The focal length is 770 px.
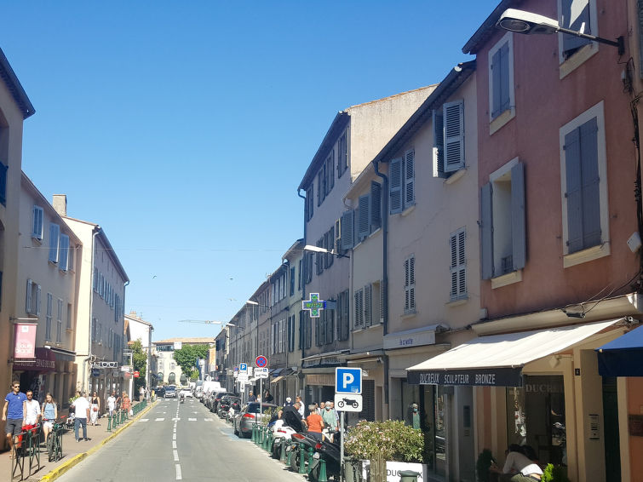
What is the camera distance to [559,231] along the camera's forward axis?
1156 centimetres

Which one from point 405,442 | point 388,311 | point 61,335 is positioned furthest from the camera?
point 61,335

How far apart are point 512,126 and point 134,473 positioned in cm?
1192

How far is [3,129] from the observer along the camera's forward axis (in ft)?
74.5

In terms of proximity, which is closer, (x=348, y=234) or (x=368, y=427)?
(x=368, y=427)

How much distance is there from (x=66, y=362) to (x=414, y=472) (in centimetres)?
2717

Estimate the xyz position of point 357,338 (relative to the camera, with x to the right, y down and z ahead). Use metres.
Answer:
(1.22, 3.32, 26.12)

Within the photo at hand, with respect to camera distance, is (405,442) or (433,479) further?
(433,479)

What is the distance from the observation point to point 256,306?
66062 millimetres

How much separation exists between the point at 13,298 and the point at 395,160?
40.2 ft

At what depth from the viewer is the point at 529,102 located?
42.3 ft

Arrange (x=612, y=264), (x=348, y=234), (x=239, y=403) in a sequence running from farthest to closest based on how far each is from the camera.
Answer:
1. (x=239, y=403)
2. (x=348, y=234)
3. (x=612, y=264)

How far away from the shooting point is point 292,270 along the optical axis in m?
45.3

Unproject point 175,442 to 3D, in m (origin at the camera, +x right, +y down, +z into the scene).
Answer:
(-5.61, 7.76, 29.55)

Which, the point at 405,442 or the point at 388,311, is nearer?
the point at 405,442

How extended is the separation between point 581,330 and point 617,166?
7.22 ft

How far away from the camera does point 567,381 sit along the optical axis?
11359 mm

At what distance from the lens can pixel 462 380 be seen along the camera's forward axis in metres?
11.3

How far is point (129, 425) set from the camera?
137 ft

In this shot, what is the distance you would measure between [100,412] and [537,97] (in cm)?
4331

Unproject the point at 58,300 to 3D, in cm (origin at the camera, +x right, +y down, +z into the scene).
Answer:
(-1163, 262, 3388)

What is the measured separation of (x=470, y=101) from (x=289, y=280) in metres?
31.0

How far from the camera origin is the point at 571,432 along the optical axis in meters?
11.2
